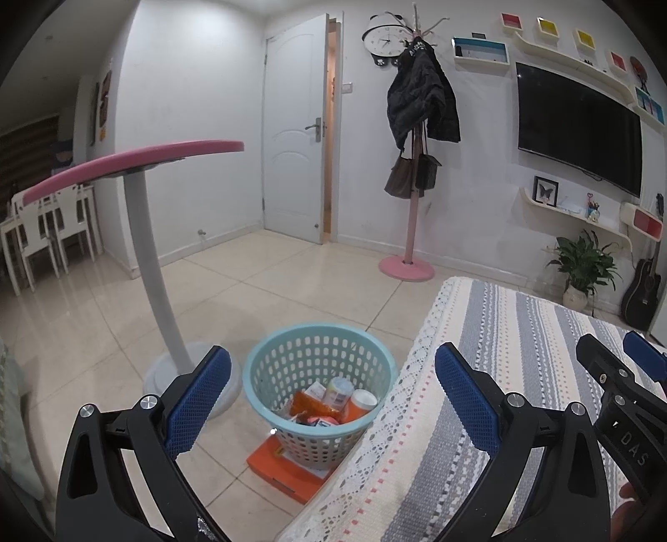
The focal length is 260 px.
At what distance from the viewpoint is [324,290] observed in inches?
54.24

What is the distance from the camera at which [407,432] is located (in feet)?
0.79

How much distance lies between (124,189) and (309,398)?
0.64m

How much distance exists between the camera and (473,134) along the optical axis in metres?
1.29

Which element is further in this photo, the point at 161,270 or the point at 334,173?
the point at 334,173

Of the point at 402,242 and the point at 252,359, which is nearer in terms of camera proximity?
the point at 252,359

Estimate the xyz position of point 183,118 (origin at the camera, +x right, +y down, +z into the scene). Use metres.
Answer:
(-1.110, -1.161, 1.392)

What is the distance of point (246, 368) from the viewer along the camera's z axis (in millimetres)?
412

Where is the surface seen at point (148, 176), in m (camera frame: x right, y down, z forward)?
(-1.293, -0.690, 1.350)

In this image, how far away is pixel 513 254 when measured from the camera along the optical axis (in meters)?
1.43

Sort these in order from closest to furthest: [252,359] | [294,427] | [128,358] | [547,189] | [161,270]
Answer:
[294,427] < [252,359] < [128,358] < [547,189] < [161,270]

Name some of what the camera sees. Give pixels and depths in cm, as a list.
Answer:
- pink-topped stand table (146, 234): 50.5 cm
- pink coat rack (412, 226): 152.9 cm
- light blue plastic basket (292, 355): 53.9 cm
- orange flat box (288, 467): 46.1 cm

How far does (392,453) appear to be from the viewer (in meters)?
0.22

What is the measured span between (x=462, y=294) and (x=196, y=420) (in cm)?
56.6

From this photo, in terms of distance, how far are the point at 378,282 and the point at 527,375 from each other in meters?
1.20

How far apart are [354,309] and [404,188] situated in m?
0.75

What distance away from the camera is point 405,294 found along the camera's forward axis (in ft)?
4.47

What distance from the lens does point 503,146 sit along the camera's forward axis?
1.22 metres
